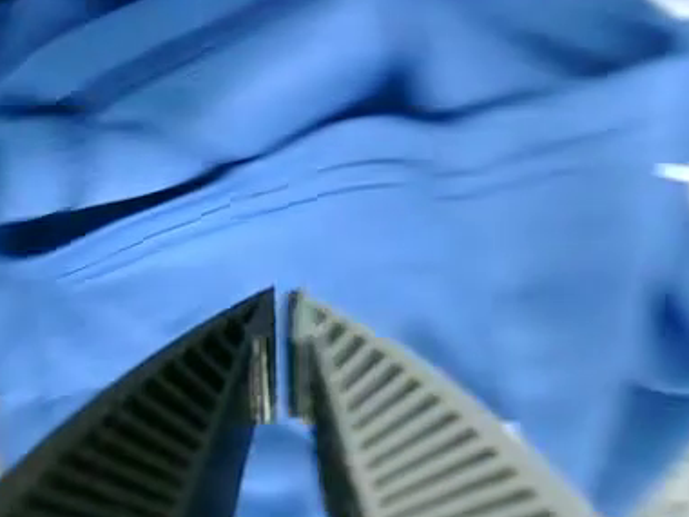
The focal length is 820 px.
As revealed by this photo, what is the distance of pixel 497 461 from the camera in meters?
0.092

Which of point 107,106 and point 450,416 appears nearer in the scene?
point 450,416

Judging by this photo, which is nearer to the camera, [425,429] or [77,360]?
[425,429]

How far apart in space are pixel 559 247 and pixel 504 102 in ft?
0.110

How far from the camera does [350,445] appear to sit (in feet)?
0.311

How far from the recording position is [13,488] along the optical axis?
0.085 meters

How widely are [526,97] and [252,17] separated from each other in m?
0.056

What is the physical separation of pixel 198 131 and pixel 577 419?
0.102m

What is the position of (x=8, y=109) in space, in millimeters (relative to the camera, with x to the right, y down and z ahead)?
(-66, -29, 158)

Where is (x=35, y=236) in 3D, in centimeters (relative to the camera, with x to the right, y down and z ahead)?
(-6.4, -0.4, 16.8)

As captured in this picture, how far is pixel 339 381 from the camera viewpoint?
0.349 ft

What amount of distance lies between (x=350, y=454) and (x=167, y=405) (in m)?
0.025

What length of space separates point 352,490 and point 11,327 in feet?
0.383

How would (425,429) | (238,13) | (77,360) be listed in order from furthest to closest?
(77,360) > (238,13) > (425,429)

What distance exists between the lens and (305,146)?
0.162 meters

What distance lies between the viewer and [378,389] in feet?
0.342

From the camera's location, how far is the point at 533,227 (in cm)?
17.2

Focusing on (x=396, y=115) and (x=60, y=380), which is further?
(x=60, y=380)

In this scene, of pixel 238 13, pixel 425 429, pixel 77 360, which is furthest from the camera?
pixel 77 360

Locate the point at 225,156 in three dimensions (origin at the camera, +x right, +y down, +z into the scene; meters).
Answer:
(-0.024, -0.020, 0.160)

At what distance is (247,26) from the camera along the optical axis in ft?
0.500

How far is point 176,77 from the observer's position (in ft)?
0.507
